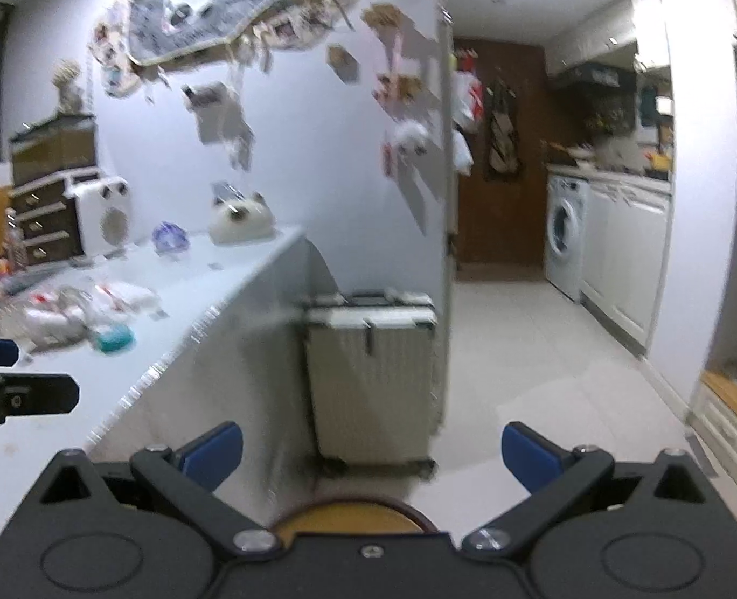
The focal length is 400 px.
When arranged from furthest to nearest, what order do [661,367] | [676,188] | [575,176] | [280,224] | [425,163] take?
[575,176] > [661,367] > [676,188] > [280,224] > [425,163]

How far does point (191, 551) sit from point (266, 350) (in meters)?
0.727

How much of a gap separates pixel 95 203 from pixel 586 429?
5.875 feet

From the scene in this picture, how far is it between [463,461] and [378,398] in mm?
408

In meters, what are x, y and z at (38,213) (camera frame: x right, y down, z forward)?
(-1.072, -0.302, 0.956)

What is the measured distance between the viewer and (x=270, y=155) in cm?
110.3

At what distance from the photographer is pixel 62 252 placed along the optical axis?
99.7cm

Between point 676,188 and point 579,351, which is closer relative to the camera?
point 676,188

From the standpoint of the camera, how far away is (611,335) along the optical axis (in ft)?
6.532

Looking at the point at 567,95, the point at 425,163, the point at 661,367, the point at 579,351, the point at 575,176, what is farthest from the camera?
the point at 567,95

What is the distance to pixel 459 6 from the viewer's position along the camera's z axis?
2098 millimetres

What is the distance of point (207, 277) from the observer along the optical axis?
0.707 metres

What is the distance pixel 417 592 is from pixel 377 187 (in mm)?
1129

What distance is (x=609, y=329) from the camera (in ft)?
6.644

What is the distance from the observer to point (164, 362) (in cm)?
39.9

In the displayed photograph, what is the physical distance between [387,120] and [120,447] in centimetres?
101.7

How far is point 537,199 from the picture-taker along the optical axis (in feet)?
9.814

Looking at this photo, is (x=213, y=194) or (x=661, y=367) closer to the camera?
(x=213, y=194)

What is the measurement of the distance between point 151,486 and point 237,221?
963mm

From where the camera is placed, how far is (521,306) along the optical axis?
2453mm

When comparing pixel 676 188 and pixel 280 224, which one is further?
pixel 676 188

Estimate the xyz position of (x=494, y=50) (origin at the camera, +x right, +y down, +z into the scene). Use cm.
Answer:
(98.9, -201.3, 265.2)

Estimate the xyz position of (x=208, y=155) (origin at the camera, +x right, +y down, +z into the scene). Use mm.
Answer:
(-488, -446, 1111)
